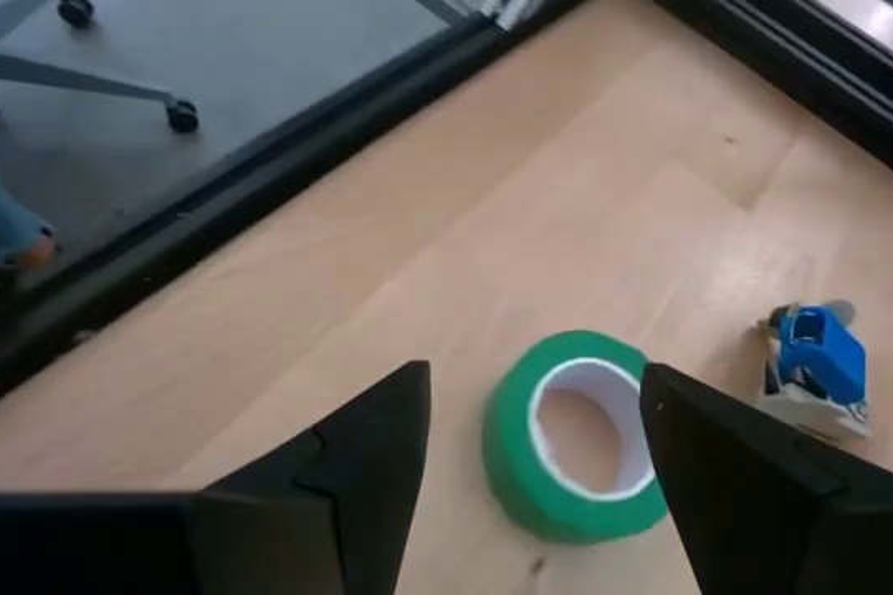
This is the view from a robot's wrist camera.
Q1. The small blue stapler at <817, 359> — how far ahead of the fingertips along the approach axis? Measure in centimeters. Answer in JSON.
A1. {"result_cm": 6.1}

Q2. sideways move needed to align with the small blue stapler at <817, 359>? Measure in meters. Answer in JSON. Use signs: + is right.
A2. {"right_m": 0.096}

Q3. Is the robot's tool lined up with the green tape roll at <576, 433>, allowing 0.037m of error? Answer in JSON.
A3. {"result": false}

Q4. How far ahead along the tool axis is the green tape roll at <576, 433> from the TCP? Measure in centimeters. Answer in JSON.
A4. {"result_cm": 5.7}

